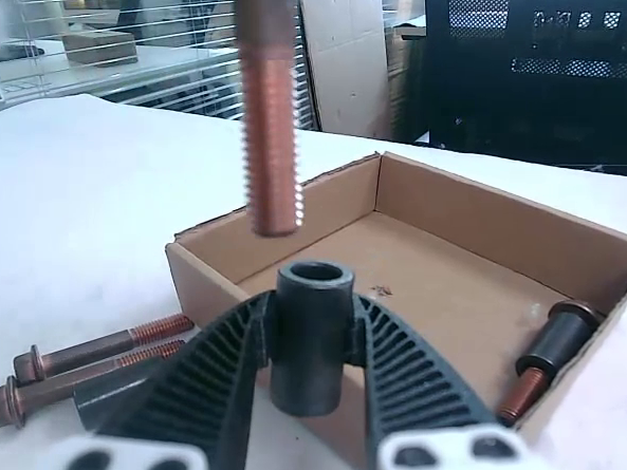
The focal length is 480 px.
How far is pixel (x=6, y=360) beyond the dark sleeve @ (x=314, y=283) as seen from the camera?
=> 0.11 m.
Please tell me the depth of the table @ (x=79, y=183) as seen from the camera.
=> 0.39 m.
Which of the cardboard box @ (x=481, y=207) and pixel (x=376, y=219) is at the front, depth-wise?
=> The cardboard box @ (x=481, y=207).
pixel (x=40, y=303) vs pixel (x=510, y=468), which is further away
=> Pixel (x=40, y=303).
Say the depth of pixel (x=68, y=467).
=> 0.07 m.
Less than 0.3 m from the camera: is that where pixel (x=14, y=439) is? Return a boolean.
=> True
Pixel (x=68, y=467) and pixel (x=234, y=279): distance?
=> 0.18 m.
